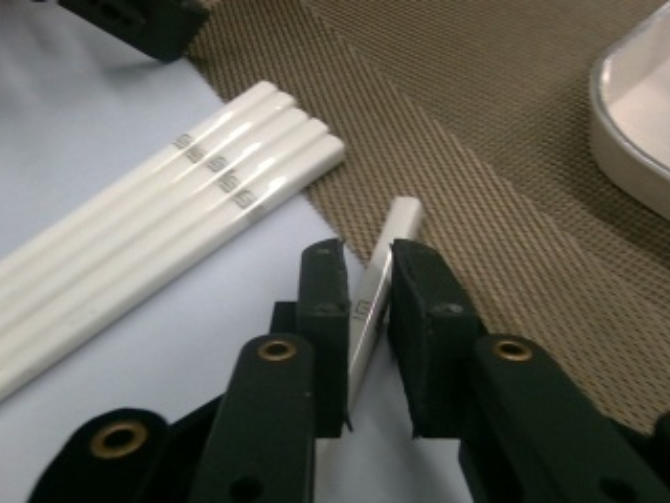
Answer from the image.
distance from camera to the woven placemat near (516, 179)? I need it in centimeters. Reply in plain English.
Measured from the camera, the woven placemat near (516, 179) is 13.0 cm away.

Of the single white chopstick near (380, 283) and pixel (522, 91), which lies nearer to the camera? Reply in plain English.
Between pixel (522, 91) and the single white chopstick near (380, 283), the nearer to the camera turns out to be the single white chopstick near (380, 283).

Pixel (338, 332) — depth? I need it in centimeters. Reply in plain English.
The scene depth at pixel (338, 332) is 7.3 cm.

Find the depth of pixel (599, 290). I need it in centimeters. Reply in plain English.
Along the camera's viewing axis, pixel (599, 290) is 11.4 cm out.

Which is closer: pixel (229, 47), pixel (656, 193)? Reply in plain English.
The nearer to the camera, of pixel (229, 47) and pixel (656, 193), is pixel (656, 193).

